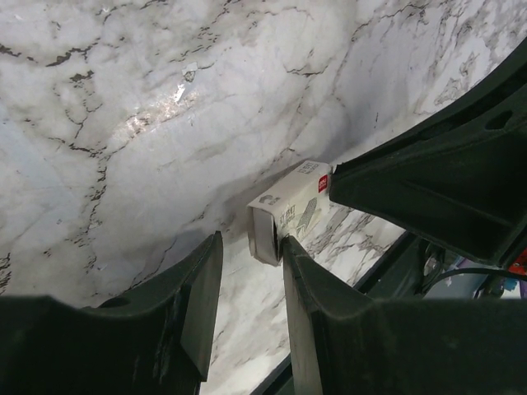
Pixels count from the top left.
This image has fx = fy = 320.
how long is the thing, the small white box 61mm.
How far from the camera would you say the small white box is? 152mm.
